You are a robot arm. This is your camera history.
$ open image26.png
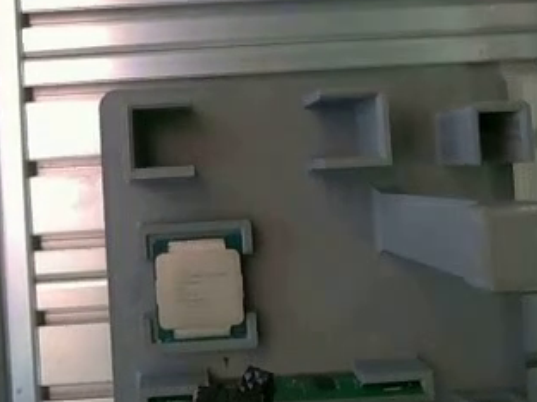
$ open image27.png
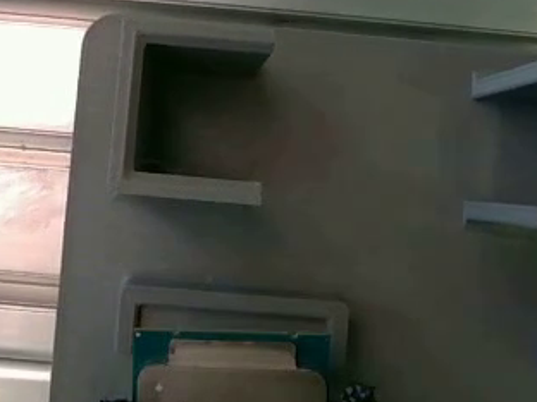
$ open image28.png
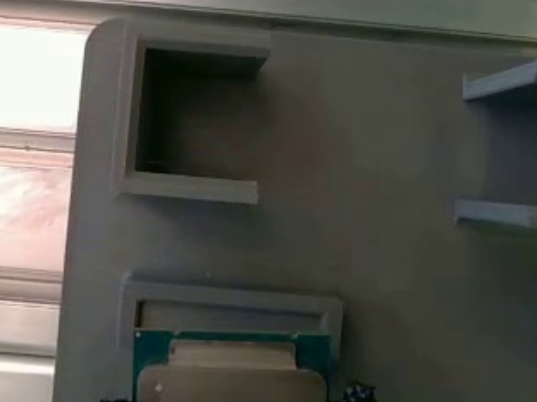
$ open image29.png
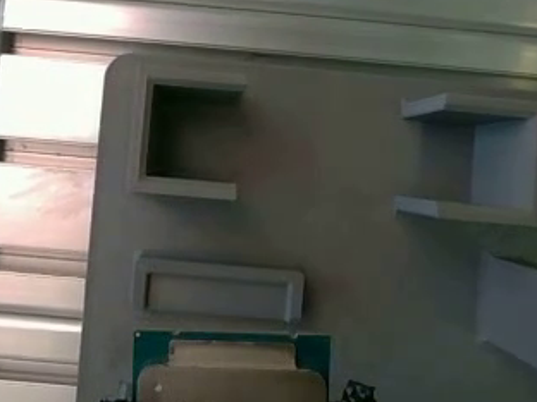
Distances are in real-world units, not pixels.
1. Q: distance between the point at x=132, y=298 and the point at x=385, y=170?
4.0 in
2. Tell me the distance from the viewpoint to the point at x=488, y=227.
10.2 in
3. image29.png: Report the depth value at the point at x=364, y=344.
10.0 in
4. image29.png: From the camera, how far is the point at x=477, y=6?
10.2 in
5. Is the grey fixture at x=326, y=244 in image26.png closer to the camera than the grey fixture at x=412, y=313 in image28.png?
no
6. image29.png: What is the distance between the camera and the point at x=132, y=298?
9.2 in
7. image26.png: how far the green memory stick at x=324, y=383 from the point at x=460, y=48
7.6 in
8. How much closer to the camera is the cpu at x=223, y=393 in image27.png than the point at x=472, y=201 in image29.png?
3.9 in
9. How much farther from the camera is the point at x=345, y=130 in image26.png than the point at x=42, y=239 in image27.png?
7.1 in
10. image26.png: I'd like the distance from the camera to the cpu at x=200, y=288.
13.5 in
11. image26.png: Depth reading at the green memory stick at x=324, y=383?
14.1 in
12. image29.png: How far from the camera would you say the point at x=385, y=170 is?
9.9 in
